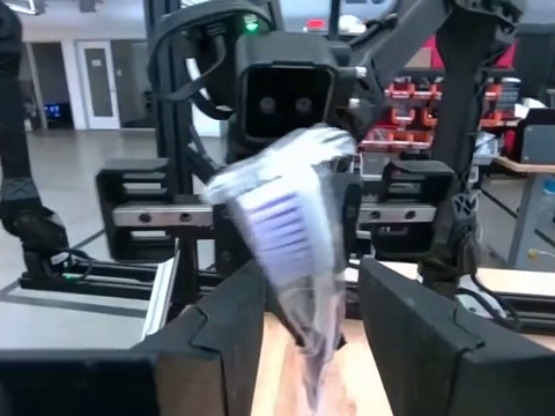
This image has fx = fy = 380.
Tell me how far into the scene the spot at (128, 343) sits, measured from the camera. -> ~172.2 cm
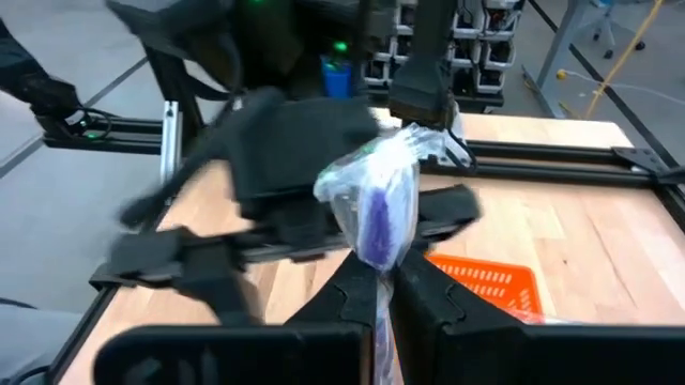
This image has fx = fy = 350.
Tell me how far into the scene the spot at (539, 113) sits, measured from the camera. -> ~217.1 cm
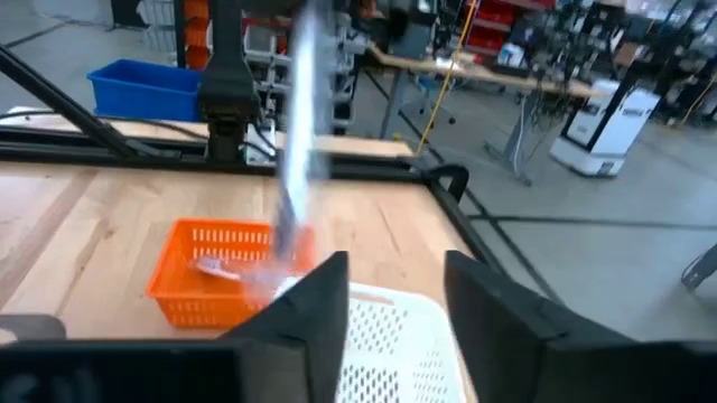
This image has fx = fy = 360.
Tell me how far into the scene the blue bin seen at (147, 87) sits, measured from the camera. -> ~189.3 cm
